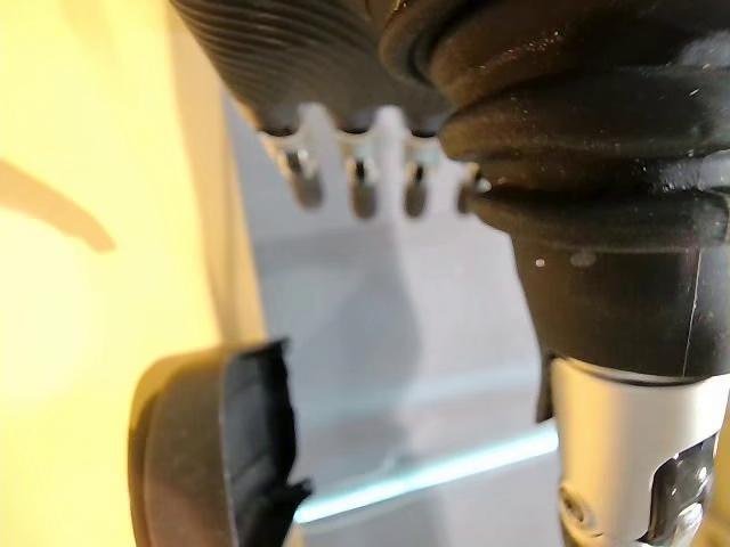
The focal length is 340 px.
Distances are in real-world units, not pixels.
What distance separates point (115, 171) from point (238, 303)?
217mm

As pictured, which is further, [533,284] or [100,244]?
[100,244]

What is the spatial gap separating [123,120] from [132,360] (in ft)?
0.463

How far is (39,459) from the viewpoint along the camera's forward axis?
4.62 inches

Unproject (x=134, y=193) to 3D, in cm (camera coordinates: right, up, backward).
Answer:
(-14.2, 5.3, -20.4)

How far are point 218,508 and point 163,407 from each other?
0.057 meters

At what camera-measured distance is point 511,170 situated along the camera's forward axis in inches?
2.66

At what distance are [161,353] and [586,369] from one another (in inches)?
8.63

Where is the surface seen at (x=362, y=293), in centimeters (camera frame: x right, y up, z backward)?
(-3.2, -2.4, -81.7)

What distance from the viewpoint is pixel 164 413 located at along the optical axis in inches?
6.97

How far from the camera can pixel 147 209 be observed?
0.219 meters

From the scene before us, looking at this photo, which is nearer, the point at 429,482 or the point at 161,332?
the point at 161,332

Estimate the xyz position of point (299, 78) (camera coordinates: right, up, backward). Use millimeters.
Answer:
(-18, 49, -83)

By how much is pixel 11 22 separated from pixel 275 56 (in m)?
0.136

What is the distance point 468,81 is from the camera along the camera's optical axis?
0.063 m

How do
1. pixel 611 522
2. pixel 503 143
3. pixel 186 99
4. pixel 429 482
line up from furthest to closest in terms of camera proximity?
pixel 429 482, pixel 186 99, pixel 611 522, pixel 503 143

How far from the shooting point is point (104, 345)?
159 millimetres

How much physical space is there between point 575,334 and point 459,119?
5.3 cm

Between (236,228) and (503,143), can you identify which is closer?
(503,143)

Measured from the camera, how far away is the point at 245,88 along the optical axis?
0.085 meters

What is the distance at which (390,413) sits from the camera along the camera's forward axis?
83.2cm

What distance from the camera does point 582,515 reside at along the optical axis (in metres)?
0.102

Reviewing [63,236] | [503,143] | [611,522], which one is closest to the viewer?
[503,143]
